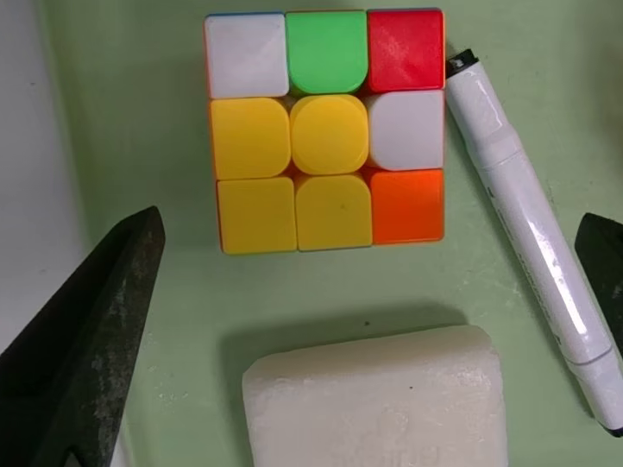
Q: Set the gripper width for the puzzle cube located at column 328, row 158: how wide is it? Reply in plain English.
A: To grasp the puzzle cube located at column 328, row 158, the gripper must open about 55 mm.
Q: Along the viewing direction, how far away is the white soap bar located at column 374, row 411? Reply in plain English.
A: The camera is separated from the white soap bar located at column 374, row 411 by 179 mm.
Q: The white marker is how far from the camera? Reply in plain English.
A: The z-distance from the camera to the white marker is 180 mm.
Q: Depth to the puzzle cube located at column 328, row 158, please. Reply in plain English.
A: Relative to the camera, the puzzle cube located at column 328, row 158 sits at a depth of 132 mm.
